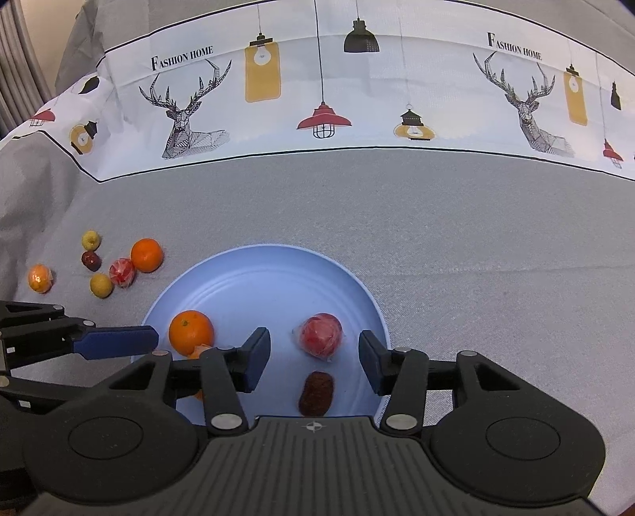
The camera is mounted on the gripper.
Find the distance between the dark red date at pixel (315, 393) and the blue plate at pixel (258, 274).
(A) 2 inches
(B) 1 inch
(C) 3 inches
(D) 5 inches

(D) 5 inches

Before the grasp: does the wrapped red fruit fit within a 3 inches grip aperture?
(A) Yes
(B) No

(A) Yes

